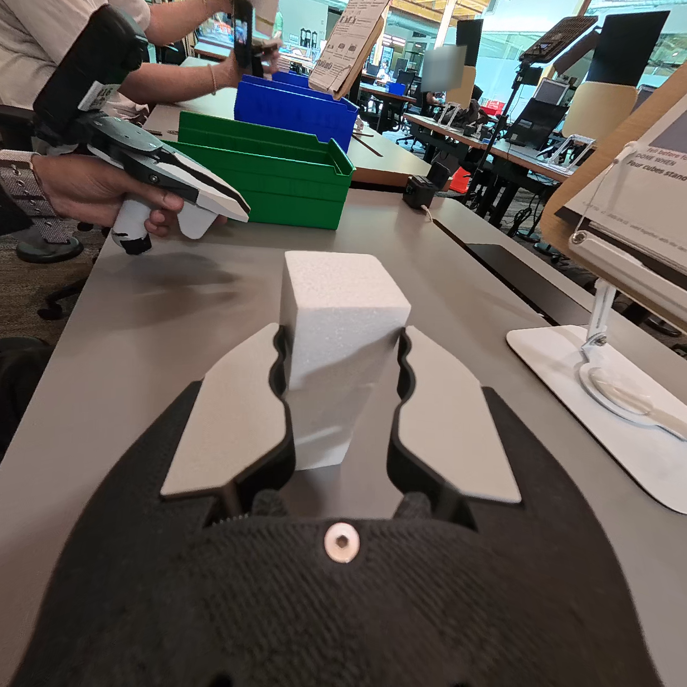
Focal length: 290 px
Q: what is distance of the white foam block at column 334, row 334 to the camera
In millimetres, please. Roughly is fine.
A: 121 millimetres
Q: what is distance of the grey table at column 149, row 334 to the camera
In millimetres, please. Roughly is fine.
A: 275 millimetres
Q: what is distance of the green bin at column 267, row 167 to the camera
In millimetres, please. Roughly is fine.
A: 419 millimetres
